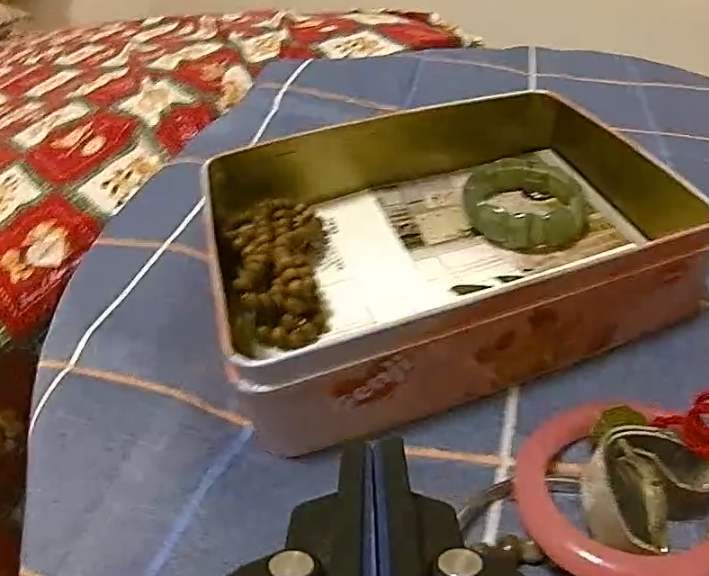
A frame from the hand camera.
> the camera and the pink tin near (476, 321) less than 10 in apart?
yes
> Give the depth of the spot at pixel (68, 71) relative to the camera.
28.7 in
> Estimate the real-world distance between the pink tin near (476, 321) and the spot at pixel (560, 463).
2.3 in
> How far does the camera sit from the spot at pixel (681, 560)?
4.5 in
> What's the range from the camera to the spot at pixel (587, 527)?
5.9 in
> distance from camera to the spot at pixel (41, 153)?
16.5 in
